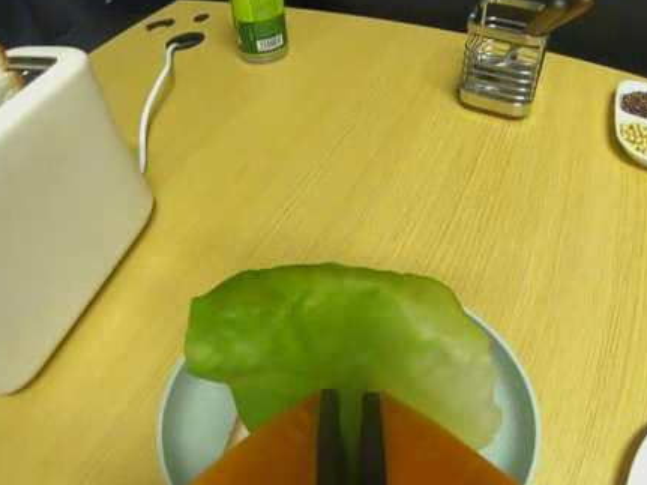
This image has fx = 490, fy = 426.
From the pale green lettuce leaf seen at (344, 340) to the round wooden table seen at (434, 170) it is 0.280 meters.
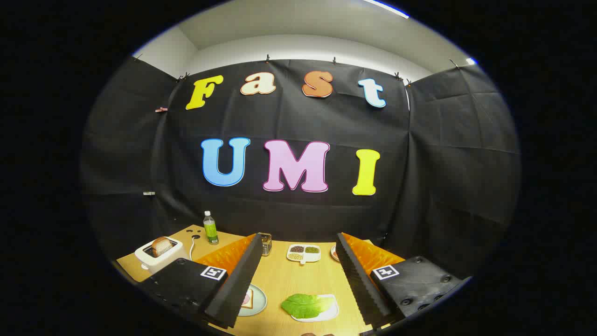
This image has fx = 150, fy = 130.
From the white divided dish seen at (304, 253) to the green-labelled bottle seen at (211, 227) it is 0.484 meters.
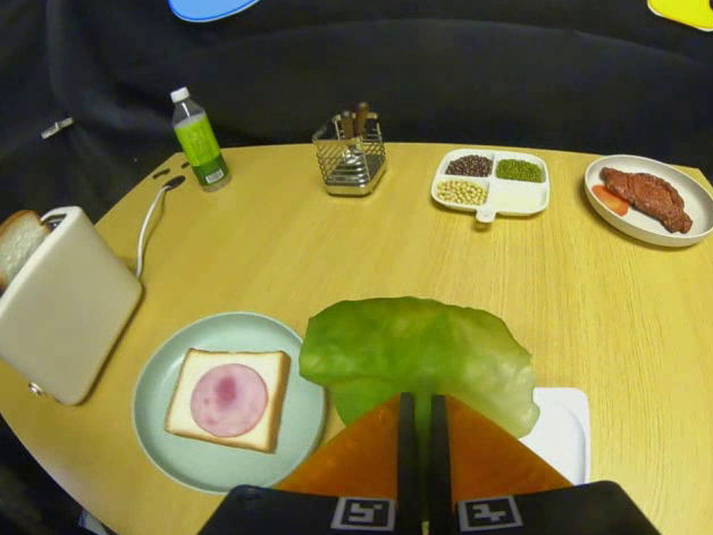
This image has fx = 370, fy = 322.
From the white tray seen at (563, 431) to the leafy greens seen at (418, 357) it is 0.174 meters.
